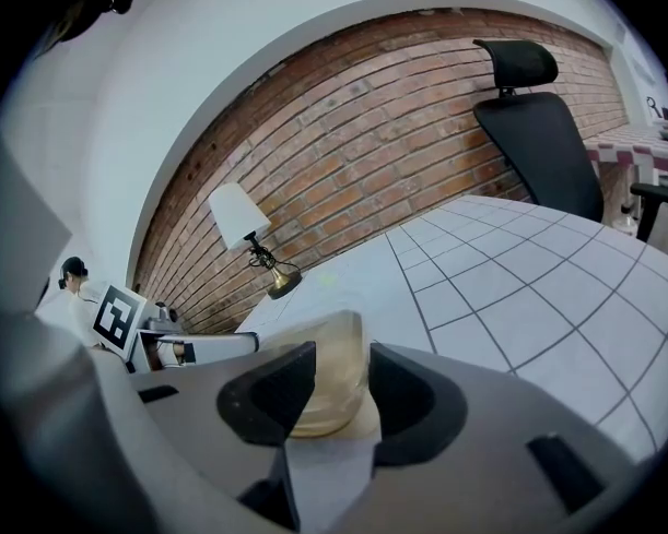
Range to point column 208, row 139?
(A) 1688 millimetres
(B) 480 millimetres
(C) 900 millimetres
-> B
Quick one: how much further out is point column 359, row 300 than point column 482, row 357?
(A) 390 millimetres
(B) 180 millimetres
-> B
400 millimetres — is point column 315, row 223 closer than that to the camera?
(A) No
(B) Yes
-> A
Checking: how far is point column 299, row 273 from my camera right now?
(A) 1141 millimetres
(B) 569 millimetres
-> B
